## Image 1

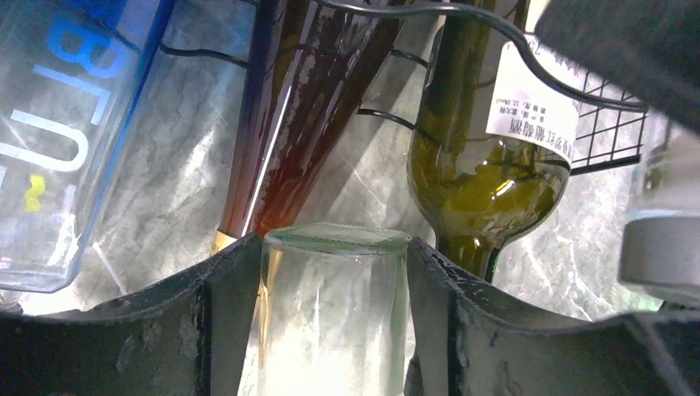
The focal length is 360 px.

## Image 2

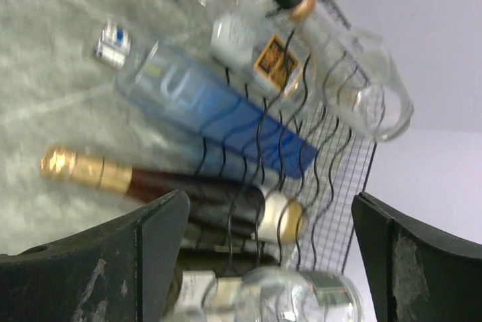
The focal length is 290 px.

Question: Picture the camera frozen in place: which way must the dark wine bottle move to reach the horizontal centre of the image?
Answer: right

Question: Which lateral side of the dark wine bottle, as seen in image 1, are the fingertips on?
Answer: left

